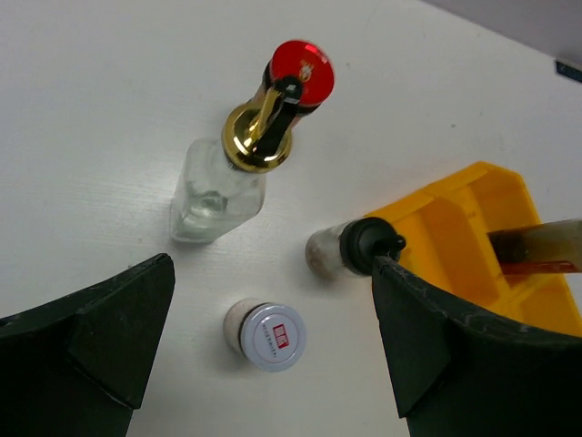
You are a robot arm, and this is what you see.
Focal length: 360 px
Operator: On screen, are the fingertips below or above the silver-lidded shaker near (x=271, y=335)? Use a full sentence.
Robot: In the frame, the fingertips are above the silver-lidded shaker near (x=271, y=335).
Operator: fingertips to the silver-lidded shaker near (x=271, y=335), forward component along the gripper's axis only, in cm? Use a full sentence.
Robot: The forward offset of the silver-lidded shaker near (x=271, y=335) from the gripper's fingertips along the gripper's pointing direction is 4.5 cm.
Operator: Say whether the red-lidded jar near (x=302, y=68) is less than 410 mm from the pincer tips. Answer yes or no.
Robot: yes
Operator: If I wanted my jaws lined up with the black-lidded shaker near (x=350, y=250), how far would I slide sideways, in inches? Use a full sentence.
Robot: Taken left-right from the claw, the black-lidded shaker near (x=350, y=250) is located 2.8 in right.
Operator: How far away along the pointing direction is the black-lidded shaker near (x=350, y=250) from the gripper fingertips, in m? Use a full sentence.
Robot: Depth-wise, along the approach, the black-lidded shaker near (x=350, y=250) lies in front of the fingers by 0.126 m.
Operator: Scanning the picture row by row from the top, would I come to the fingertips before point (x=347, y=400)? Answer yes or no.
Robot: Yes.
